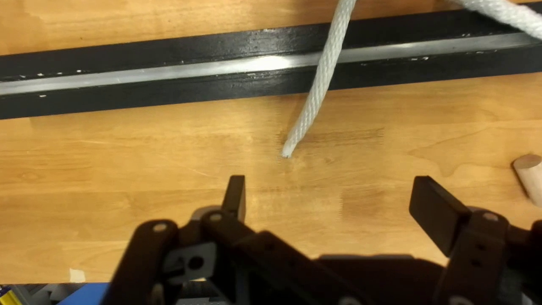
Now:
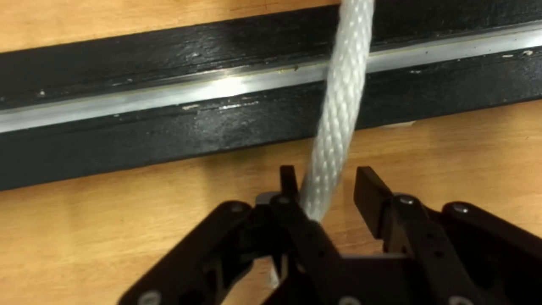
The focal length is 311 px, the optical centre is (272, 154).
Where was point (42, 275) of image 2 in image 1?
[173, 139]
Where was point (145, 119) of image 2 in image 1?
[229, 78]
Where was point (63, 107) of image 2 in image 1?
[191, 69]
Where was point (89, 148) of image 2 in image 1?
[204, 90]
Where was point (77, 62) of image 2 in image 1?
[197, 46]
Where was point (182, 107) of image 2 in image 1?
[246, 74]
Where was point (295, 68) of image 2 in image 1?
[303, 57]
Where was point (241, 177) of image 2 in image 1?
[271, 100]
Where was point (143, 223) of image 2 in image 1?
[220, 120]
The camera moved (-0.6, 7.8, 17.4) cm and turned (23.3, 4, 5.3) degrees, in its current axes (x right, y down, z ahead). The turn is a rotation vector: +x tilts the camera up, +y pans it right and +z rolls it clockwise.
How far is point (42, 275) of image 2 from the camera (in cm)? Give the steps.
Same point in image 1: (173, 139)
Lens distortion: small
With the camera's turn undone = (173, 139) rotated by (-23.3, -4, -5.3) degrees = (145, 283)
Disparity in x = 145 - 42 = 103 px
Pixels from centre = 145 - 272 = -127 px
Depth = (focal length * move right - pixels from centre * move ahead) / disparity = (311 * (-0.6) - (-127) * 17.4) / 103 = (-186.6 - (-2209.8)) / 103 = 2023.2 / 103 = 19.6 cm
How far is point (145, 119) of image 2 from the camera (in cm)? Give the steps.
Same point in image 1: (229, 78)
Lens distortion: small
With the camera's turn undone = (229, 78) rotated by (-23.3, -4, -5.3) degrees = (206, 212)
Disparity in y = 212 - 119 = 93 px
Pixels from centre = 212 - 154 = 58 px
Depth = (focal length * move down - pixels from centre * move ahead) / disparity = (311 * 7.8 - 58 * 17.4) / 93 = (2425.8 - 1009.2) / 93 = 1416.6 / 93 = 15.2 cm
